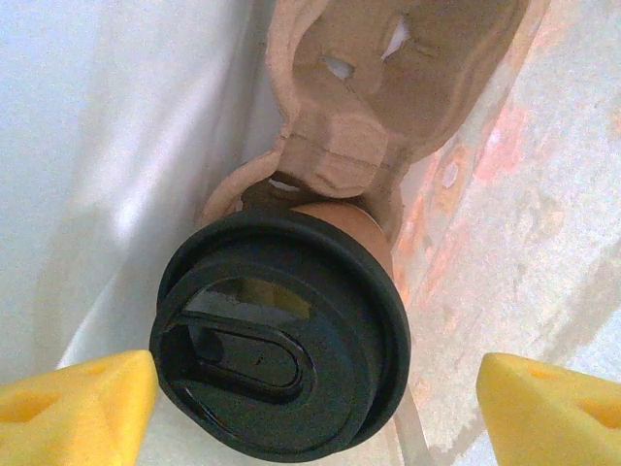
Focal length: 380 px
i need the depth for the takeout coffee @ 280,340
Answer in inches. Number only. 4.3
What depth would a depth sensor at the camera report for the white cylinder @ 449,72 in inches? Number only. Not found.
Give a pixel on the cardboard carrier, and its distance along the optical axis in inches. 360,107, 6.3 in
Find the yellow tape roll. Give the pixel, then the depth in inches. Yellow tape roll not found.
